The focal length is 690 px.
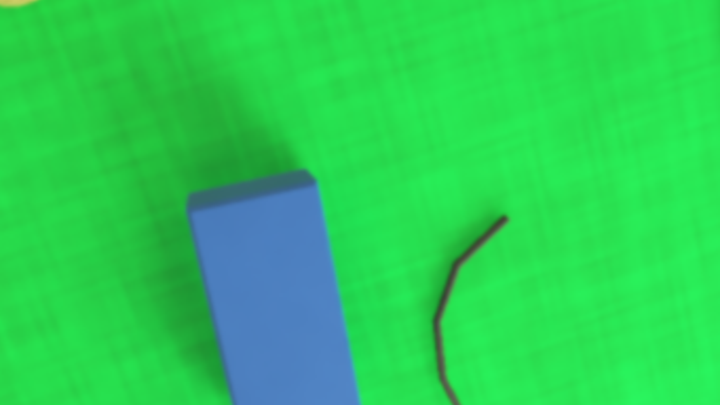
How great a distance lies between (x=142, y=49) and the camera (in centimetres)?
20.3

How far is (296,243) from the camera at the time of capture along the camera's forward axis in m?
0.20

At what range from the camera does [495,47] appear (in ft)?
0.74

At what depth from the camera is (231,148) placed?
21.5 cm

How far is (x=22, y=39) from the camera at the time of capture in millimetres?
196

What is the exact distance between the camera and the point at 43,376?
0.21 meters

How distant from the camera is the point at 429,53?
0.22 meters

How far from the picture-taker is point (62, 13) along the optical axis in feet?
0.65
